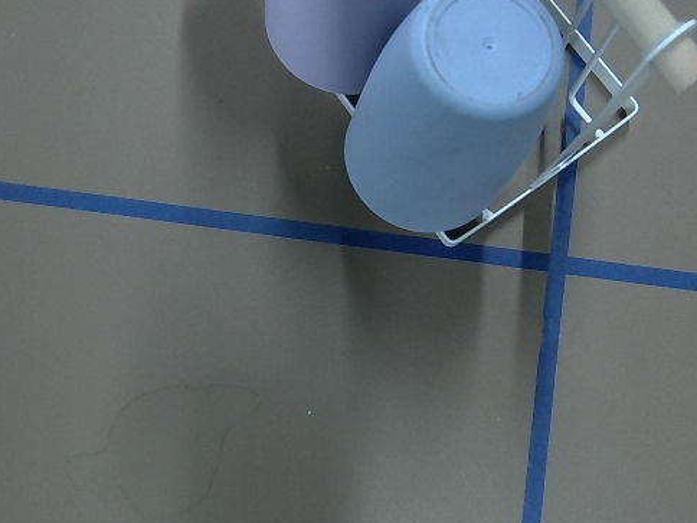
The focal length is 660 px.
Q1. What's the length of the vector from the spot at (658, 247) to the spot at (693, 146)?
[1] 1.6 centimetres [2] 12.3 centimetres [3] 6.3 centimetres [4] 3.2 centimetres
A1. [3] 6.3 centimetres

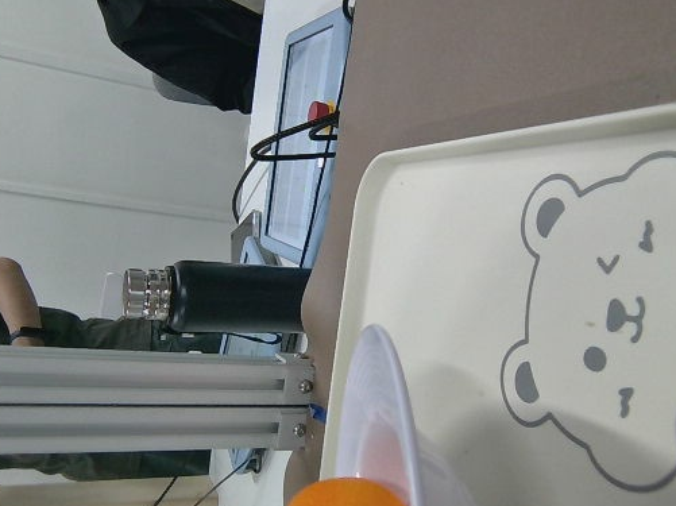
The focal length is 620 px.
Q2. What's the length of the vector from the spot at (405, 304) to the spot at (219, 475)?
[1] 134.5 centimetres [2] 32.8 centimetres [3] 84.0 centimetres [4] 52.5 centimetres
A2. [3] 84.0 centimetres

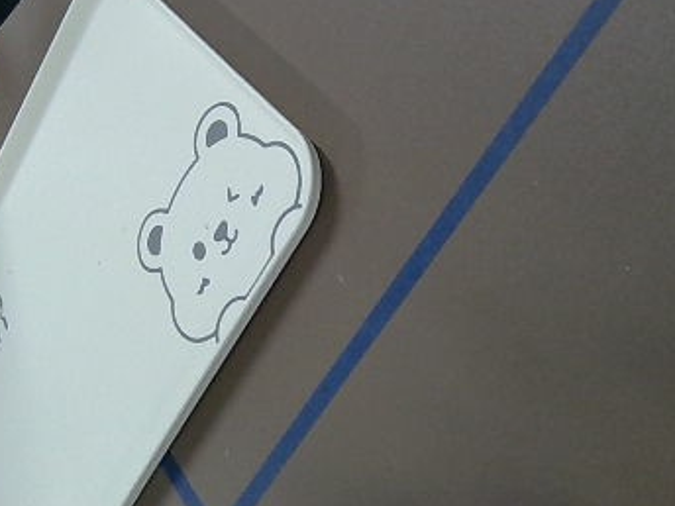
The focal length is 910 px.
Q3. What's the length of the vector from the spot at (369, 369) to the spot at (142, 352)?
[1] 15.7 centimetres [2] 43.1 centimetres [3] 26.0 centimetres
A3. [1] 15.7 centimetres

